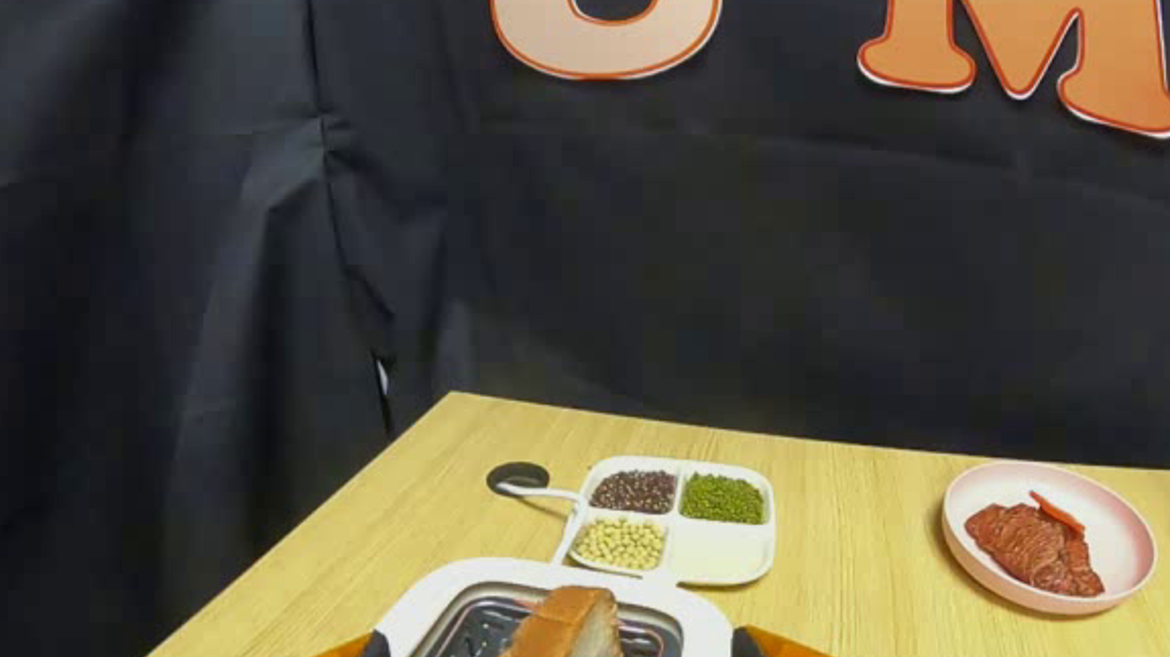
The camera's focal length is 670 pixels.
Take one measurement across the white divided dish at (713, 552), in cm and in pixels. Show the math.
Actual size ≈ 16.0 cm
Edges: (573, 508), (776, 532)
Size in pixels = √((776 − 573)² + (532 − 508)²) = 204 px
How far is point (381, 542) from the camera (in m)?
0.50
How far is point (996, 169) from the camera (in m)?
0.56
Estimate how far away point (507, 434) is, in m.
0.67
